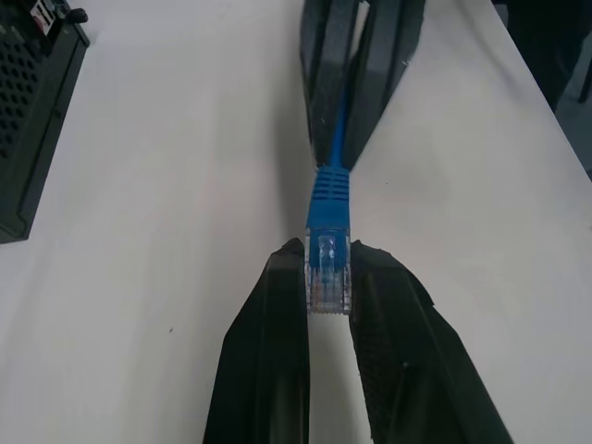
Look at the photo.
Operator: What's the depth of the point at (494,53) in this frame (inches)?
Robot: 8.9 in
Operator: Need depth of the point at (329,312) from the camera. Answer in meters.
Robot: 0.088 m
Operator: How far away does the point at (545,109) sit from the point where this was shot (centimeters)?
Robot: 19.8 cm
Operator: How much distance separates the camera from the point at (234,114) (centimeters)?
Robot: 22.1 cm
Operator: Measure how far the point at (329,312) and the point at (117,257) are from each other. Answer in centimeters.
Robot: 12.7 cm
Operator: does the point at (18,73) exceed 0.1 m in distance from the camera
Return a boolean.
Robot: true
